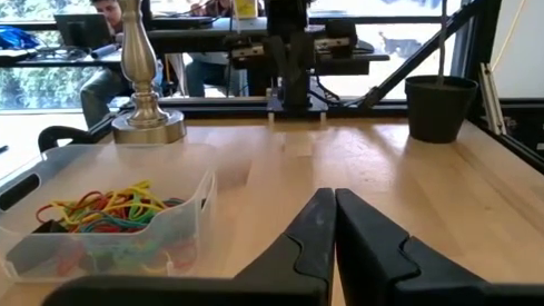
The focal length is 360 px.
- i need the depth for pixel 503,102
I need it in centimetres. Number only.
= 72.3
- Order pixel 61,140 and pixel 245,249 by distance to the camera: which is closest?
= pixel 245,249
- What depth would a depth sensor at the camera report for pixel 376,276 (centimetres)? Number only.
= 6.6
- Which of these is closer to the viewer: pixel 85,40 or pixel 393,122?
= pixel 393,122
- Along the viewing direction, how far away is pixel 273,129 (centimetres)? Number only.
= 69.6
